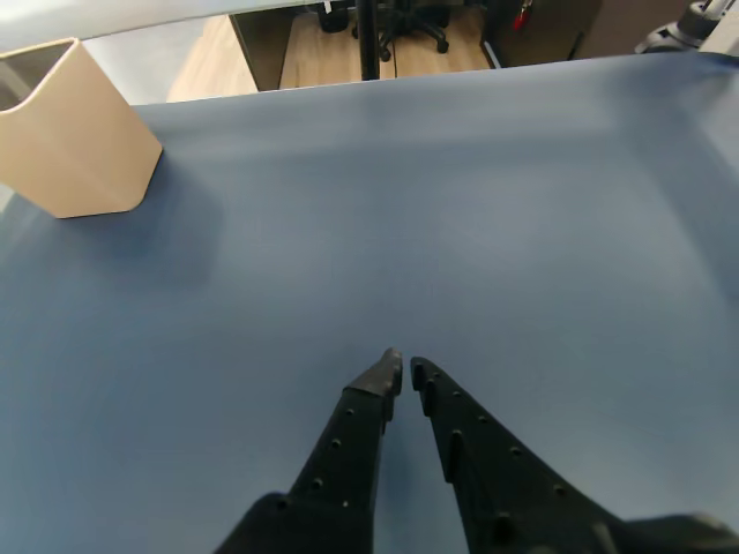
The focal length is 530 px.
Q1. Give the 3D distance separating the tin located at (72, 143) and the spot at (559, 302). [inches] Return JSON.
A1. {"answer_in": 7.6}

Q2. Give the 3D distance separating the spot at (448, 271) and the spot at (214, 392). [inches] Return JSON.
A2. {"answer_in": 3.7}

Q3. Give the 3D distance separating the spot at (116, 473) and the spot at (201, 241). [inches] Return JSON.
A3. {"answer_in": 4.0}

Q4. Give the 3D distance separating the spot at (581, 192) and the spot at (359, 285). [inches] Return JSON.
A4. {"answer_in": 3.9}

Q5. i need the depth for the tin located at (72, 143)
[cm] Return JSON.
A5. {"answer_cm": 17.8}

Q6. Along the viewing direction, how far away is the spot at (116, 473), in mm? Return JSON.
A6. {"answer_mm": 154}

